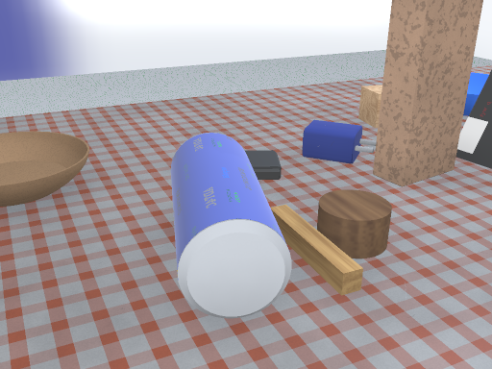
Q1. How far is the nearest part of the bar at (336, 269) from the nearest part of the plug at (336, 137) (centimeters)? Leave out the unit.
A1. 12

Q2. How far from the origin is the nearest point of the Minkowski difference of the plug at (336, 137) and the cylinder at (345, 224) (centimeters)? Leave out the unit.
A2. 11

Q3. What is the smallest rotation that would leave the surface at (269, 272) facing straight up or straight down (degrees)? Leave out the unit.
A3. 90

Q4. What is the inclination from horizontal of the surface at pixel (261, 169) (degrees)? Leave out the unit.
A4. 23

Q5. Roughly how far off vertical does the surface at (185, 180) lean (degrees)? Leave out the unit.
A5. 44

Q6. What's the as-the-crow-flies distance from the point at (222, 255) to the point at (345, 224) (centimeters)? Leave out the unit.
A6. 9

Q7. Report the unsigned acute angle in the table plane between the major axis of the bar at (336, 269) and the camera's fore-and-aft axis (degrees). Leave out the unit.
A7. 25

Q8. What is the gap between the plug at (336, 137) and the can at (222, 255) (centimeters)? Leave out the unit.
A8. 10

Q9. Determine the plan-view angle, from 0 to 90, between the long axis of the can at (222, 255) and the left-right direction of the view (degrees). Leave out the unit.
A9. 81

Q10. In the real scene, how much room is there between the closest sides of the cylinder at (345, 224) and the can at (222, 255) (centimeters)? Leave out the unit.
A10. 3

